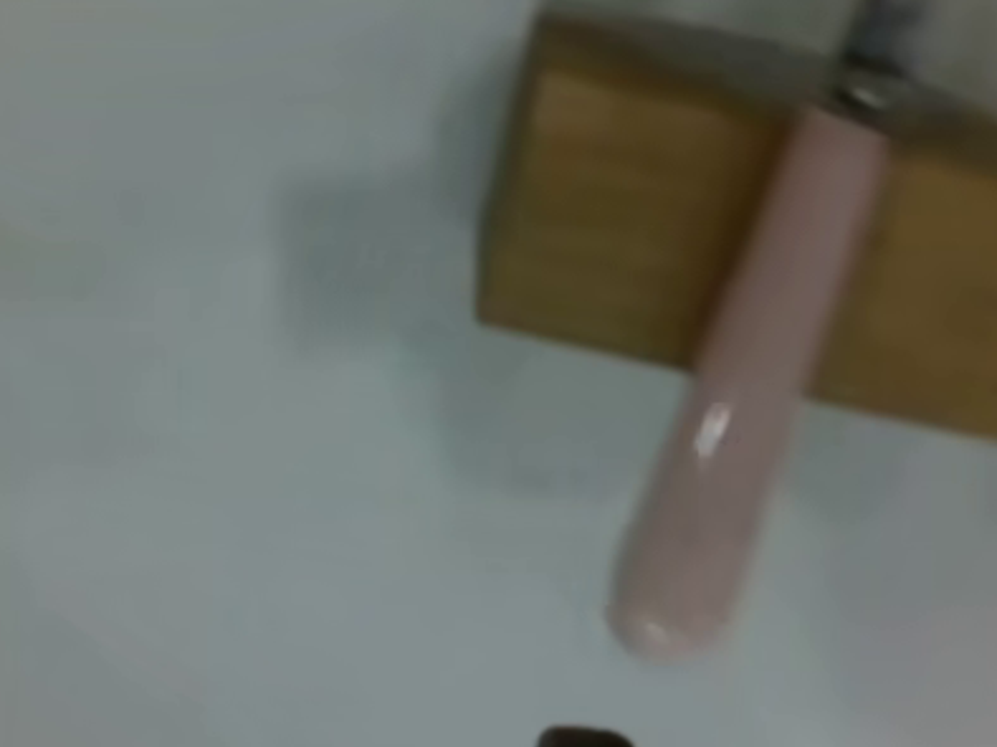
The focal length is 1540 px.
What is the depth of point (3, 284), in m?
0.219
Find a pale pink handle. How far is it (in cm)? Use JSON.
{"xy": [681, 578], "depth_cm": 17.6}
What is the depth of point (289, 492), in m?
0.229
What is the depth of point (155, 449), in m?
0.227
